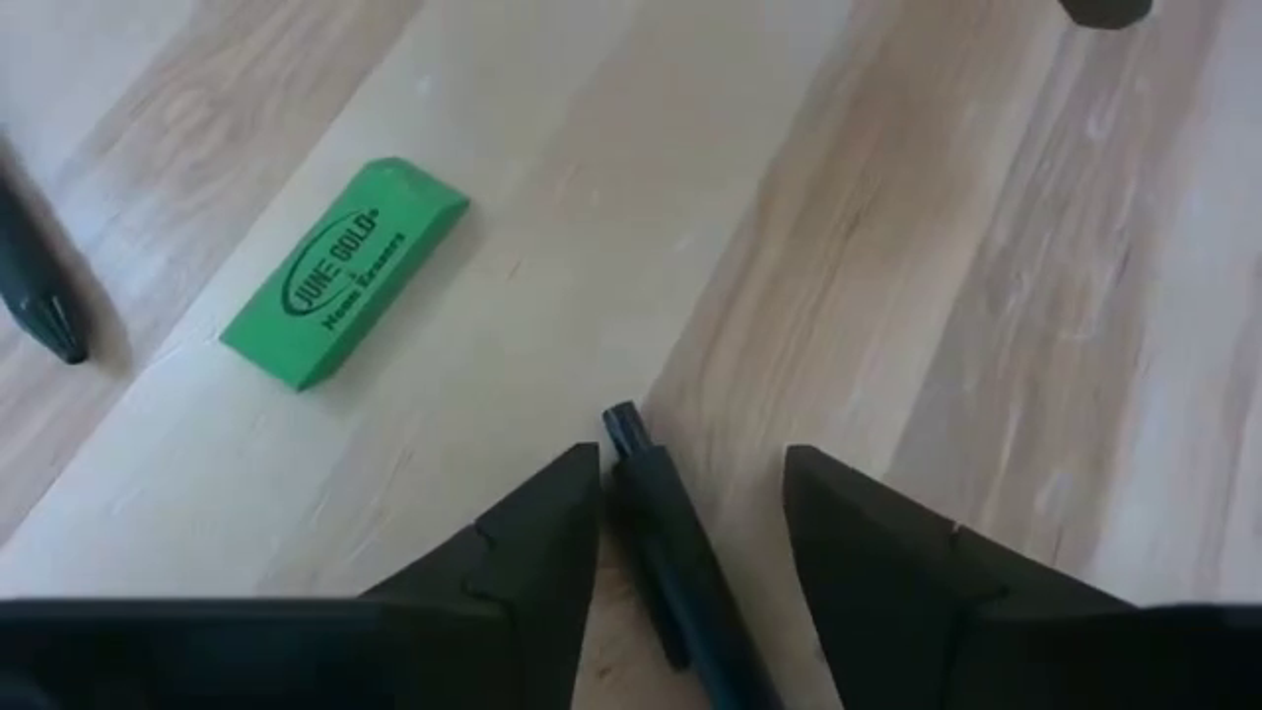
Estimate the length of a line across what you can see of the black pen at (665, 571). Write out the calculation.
Physical span: about 1.1 cm
Endpoints: (637, 584), (711, 551)
Apparent span = sqrt((711 - 637)^2 + (584 - 551)^2) = 81 px
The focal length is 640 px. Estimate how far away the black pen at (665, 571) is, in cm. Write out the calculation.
Depth = focal length * physical span / apparent span = 640 * 1.1 / 81 = 8.7 cm
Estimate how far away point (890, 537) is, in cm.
6.8
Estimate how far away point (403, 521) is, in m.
0.087
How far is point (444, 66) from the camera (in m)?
0.108
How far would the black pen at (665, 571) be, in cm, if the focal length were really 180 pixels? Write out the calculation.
Depth = focal length * physical span / apparent span = 180 * 1.1 / 81 = 2.4 cm
